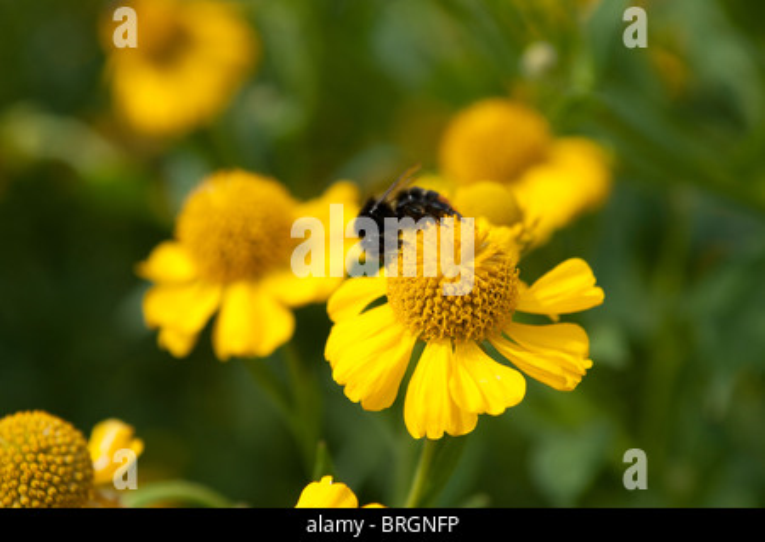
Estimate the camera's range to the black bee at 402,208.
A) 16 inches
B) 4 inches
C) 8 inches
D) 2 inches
C)
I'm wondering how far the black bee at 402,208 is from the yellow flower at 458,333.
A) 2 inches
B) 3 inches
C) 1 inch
C)
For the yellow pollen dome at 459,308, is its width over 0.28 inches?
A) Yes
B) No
A)
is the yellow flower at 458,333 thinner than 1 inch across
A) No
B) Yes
A)
